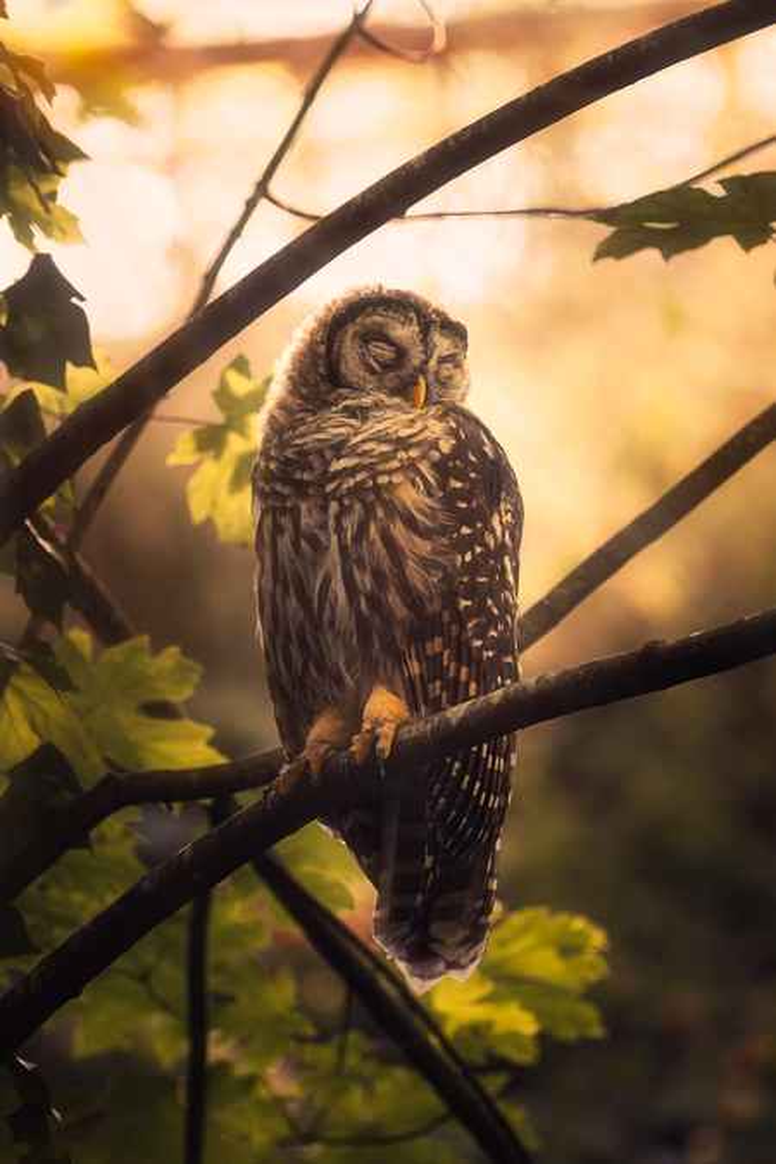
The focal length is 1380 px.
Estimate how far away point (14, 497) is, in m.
0.733
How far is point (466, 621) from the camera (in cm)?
87.3
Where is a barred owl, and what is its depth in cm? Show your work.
Location: (394, 602)
Edges: (357, 292), (430, 985)
Size in the image = sqrt((430 - 357)^2 + (985 - 292)^2) = 697 px
Real size: about 45.0 cm
Depth = focal length * real size / size in the image = 1380 * 45.0 / 697 = 89.1 cm
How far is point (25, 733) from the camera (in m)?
0.773
